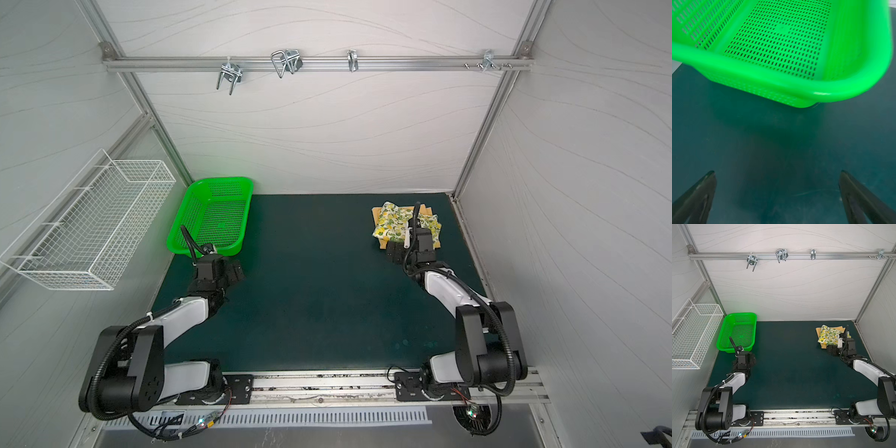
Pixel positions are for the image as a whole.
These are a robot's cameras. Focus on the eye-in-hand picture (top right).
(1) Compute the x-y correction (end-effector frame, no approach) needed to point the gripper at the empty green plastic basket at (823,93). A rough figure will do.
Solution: 3cm right, 6cm up
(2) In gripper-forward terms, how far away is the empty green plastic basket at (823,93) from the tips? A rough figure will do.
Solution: 2cm
